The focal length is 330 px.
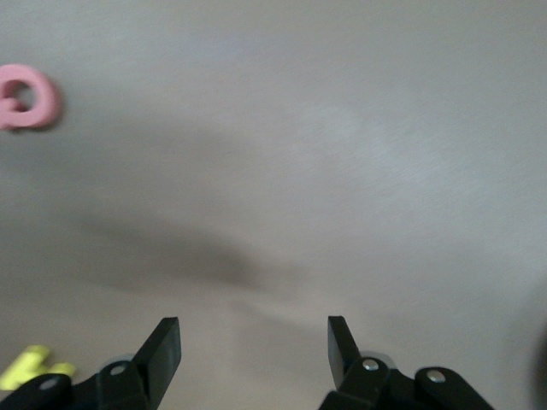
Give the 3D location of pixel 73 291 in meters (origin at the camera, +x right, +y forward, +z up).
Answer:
(-0.129, 0.209, -0.055)

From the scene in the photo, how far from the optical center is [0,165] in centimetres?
19.2

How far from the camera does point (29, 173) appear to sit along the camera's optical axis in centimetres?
19.4

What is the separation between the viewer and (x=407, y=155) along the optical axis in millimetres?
212

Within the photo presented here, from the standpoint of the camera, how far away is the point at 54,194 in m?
0.20

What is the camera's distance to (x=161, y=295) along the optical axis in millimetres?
215

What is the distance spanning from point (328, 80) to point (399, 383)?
163 mm

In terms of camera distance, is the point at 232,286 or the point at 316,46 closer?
the point at 316,46

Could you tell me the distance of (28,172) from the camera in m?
0.19

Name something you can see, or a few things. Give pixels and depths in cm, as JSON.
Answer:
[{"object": "yellow letter", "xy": [30, 367], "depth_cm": 20.7}]

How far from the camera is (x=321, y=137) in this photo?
0.21m

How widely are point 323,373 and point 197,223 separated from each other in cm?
13.9

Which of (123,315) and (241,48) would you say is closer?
(241,48)

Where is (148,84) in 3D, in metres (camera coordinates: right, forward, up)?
(-0.074, 0.192, 0.071)

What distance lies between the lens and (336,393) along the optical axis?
0.09 m

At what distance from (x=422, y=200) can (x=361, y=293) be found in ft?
0.24

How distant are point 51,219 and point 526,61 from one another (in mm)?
313
